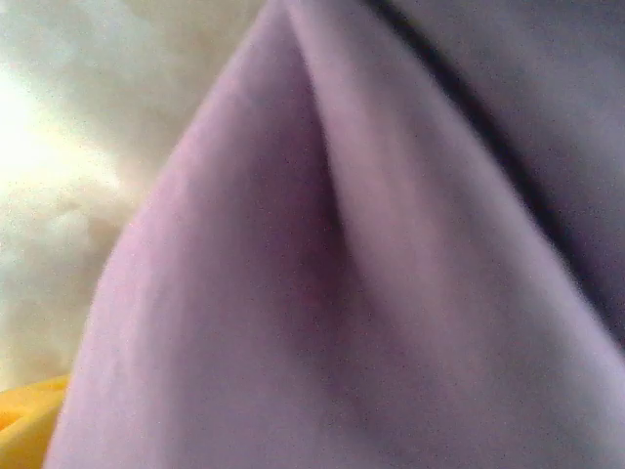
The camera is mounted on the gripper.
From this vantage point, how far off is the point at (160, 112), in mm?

About 104 millimeters.

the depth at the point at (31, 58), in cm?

Roughly 8.9 centimeters.

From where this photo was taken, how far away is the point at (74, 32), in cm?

Its depth is about 9.3 centimeters.

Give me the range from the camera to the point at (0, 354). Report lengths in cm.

Around 9.0 centimeters.

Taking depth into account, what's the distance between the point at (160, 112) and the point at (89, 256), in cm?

The distance is about 4.2 centimeters.

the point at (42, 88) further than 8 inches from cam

No

